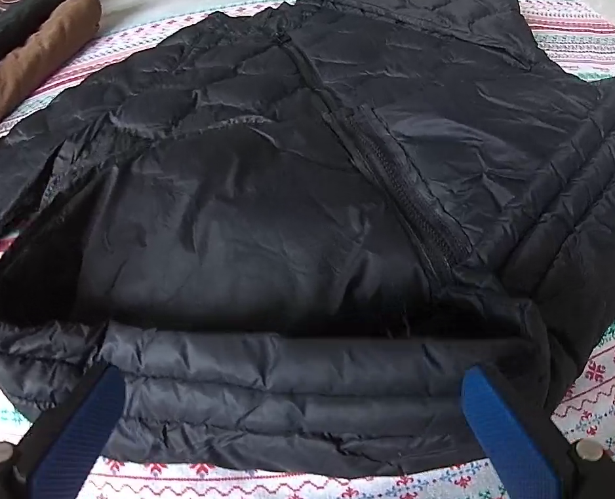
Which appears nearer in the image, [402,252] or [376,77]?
[402,252]

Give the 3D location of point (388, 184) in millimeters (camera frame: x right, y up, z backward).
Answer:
(53, 42, -258)

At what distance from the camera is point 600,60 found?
0.42m

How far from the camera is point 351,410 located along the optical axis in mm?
142

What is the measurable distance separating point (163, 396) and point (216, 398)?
2.7 cm

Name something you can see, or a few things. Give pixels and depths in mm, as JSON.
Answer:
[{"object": "black jacket", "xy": [280, 207], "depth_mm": 222}]

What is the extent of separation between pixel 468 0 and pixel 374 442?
0.56 meters

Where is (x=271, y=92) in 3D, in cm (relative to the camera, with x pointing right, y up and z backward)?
(-3.3, 14.8, -36.1)

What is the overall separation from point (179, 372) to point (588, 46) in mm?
672

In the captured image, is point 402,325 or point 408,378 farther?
point 402,325

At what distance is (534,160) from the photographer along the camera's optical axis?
232 millimetres

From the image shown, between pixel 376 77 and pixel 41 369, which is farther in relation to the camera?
pixel 376 77

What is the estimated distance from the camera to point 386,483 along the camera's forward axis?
185 millimetres

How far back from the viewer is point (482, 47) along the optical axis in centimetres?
40.7

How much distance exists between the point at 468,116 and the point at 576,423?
0.22 meters

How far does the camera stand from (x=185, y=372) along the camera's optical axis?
156 mm

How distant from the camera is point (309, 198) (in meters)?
0.23

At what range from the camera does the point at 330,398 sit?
0.476ft
